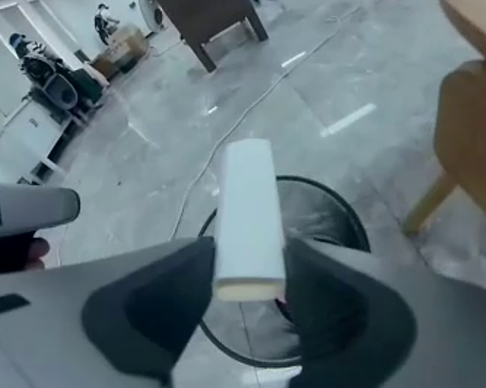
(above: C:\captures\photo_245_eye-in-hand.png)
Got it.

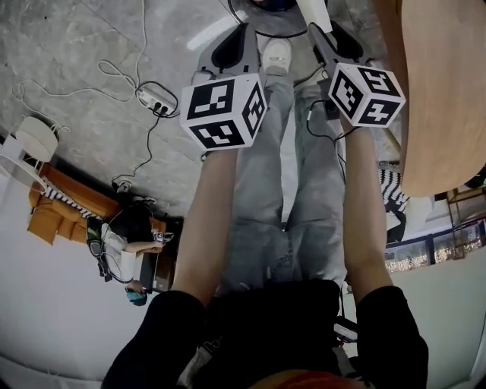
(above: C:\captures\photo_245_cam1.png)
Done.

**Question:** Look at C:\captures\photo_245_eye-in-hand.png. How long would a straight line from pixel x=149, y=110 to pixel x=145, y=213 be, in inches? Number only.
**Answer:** 35.8

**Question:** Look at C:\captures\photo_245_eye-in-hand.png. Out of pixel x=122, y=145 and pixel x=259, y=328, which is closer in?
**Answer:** pixel x=259, y=328

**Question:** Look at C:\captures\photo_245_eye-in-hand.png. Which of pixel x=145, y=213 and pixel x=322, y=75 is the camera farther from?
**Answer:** pixel x=145, y=213

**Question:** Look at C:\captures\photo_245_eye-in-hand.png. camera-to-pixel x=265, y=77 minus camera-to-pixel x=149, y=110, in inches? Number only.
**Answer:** -20.1

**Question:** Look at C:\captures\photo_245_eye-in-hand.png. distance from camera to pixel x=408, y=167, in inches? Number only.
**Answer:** 17.7

